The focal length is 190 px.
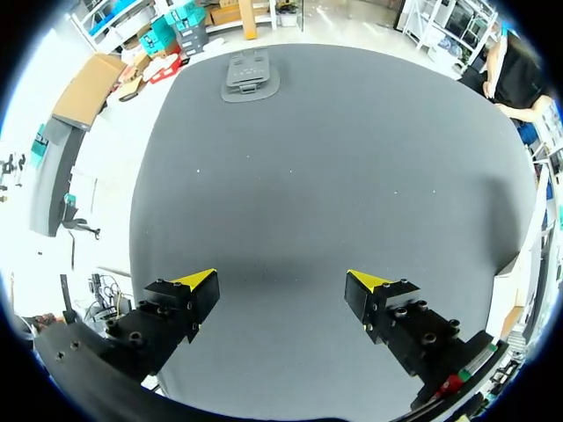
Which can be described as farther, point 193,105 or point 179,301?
point 193,105

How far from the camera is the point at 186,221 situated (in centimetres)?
17.6

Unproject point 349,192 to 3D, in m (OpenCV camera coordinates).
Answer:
(0.066, -0.014, 0.175)

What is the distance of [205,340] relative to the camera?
146 mm

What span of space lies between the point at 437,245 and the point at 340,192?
0.448 feet

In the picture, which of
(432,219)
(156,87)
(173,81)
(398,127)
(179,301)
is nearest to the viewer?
(179,301)

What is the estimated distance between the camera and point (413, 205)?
0.551 ft

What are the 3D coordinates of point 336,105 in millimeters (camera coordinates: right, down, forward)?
(66, -125, 200)

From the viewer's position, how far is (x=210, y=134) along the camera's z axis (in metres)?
0.199

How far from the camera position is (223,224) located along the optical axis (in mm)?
174

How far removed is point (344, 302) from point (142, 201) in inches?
10.01

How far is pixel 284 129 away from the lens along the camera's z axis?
19.4 cm

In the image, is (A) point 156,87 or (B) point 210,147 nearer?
(B) point 210,147

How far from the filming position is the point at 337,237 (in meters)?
0.166

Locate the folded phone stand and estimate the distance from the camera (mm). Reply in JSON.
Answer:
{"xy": [249, 75], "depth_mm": 196}

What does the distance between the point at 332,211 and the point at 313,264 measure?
2.07 inches

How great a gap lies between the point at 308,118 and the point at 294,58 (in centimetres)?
13.9

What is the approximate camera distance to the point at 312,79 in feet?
0.698
